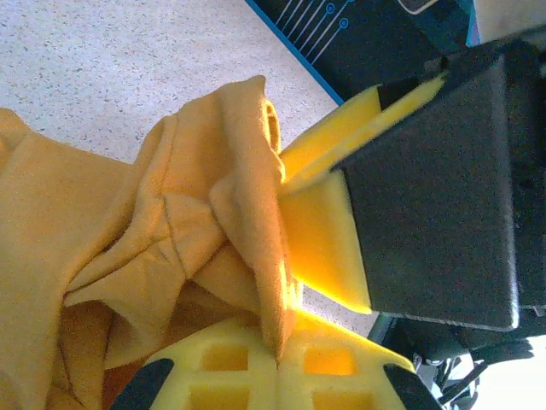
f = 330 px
How far is pixel (x=43, y=123) from where the picture was taken in centimeters? No need to be exact.
Answer:
roughly 29 centimetres
Report the depth value at pixel (x=278, y=323). Report lengths in centimeters. No need to be exact.
Answer:
roughly 7 centimetres
Along the viewing direction, how far away is pixel (x=251, y=328) in centimeters? No need to be exact.
Answer:
roughly 8 centimetres
Who is nearer to the camera, pixel (x=191, y=213) or pixel (x=428, y=365)?
Answer:
pixel (x=191, y=213)
Is pixel (x=55, y=27) further away from the camera than pixel (x=353, y=55)? Return a boolean.
Answer:
false
